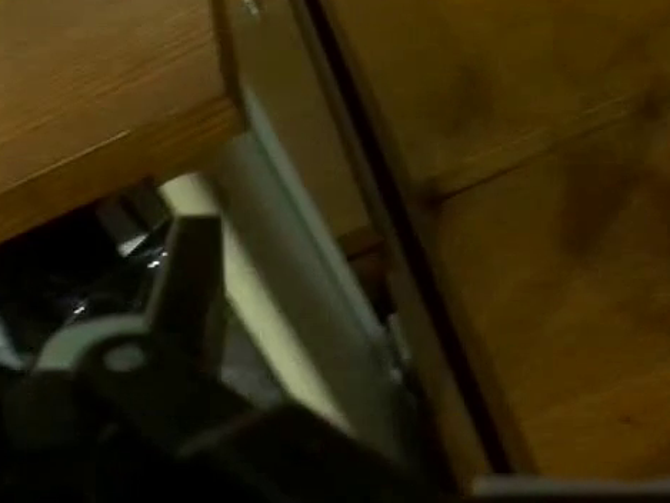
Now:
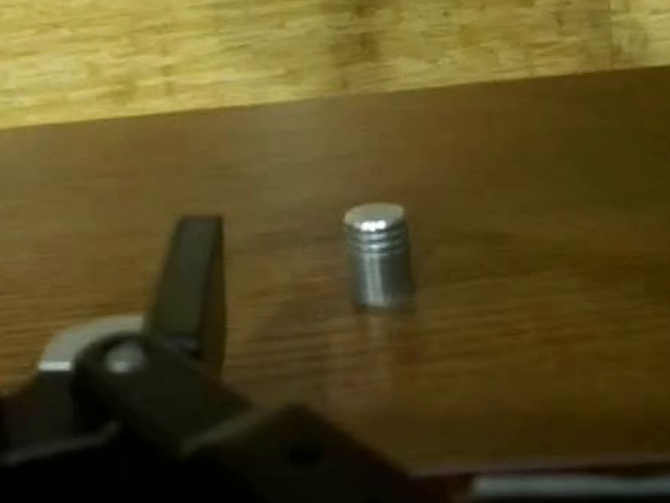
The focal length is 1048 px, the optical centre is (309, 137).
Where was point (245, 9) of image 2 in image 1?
out of view
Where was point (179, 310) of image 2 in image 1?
on the gripper
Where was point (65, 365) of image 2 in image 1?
on the gripper
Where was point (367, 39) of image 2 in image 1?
out of view
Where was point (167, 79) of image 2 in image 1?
out of view
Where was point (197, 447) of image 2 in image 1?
on the gripper
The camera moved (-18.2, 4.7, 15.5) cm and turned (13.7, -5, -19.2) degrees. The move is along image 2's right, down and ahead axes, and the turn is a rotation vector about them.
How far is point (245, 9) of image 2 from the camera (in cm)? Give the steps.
Match in image 1: out of view, so can't triangulate
Estimated depth ≈ 111.2 cm
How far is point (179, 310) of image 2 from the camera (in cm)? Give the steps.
Match in image 1: it moves with the camera, so can't triangulate
Estimated depth ≈ 13.0 cm
